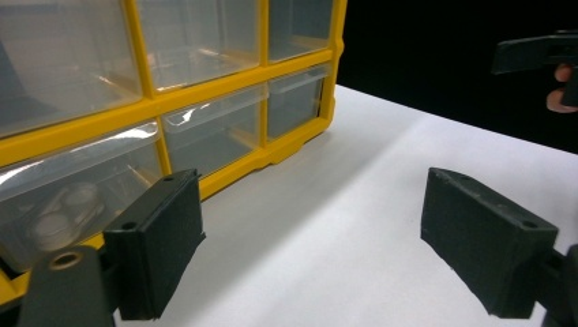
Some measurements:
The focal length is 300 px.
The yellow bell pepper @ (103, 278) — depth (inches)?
not in this picture

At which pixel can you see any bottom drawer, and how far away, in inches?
(62, 205), 7.9 inches

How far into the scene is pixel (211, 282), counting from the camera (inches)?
9.0 inches

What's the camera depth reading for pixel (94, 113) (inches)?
7.6 inches

